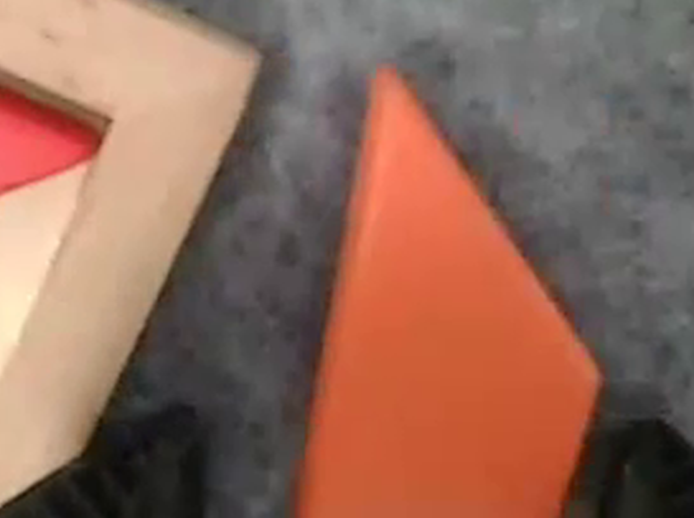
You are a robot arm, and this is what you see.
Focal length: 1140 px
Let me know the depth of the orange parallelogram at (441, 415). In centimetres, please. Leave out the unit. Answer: 10.9
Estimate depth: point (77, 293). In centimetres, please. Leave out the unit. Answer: 10.3
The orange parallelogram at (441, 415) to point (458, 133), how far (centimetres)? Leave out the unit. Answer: 2.7
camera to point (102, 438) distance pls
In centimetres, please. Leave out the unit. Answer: 11.3
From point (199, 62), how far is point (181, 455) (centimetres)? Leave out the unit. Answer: 3.8
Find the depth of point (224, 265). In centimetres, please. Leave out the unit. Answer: 11.1
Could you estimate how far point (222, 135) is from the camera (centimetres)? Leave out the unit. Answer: 9.9
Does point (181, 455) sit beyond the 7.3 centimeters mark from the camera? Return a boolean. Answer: True
